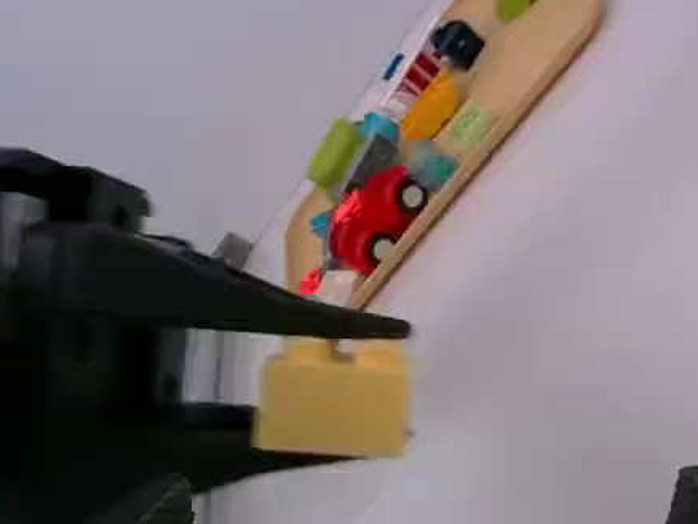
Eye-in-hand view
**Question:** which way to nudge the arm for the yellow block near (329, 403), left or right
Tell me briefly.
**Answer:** Left, I think.

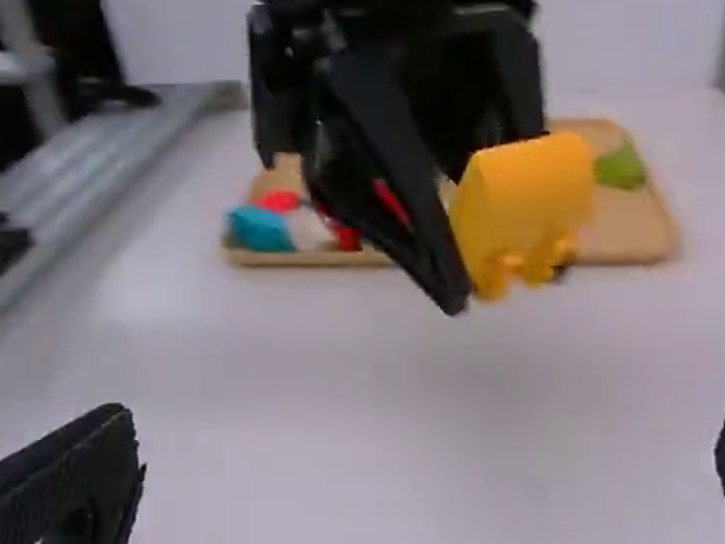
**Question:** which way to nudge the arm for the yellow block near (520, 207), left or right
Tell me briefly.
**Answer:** Right, I think.

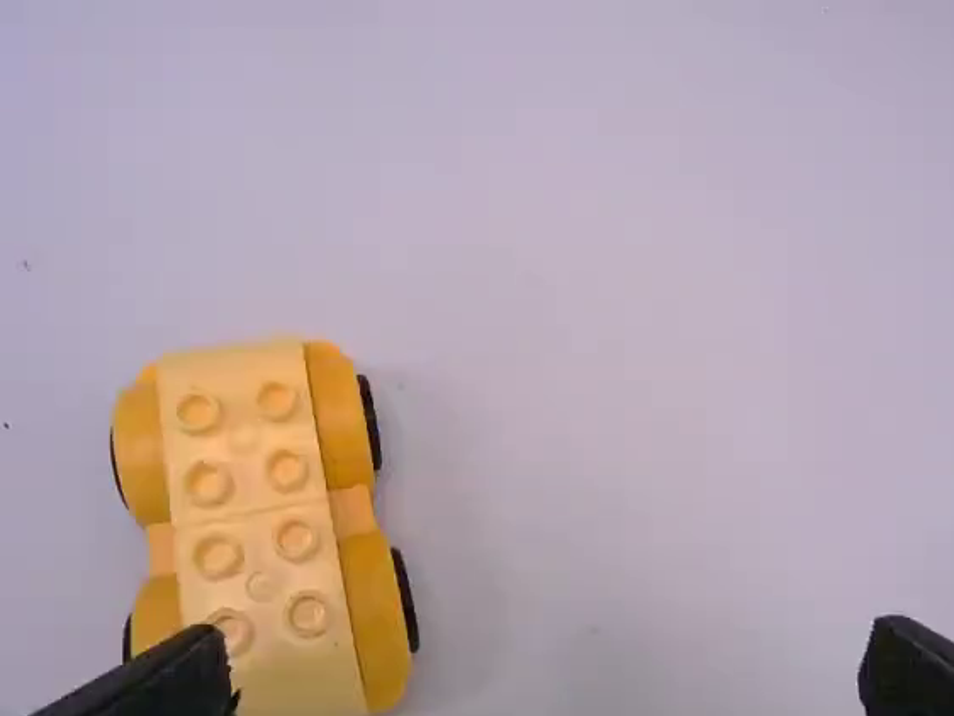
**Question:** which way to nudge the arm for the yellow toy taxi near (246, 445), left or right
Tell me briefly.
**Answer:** Left, I think.

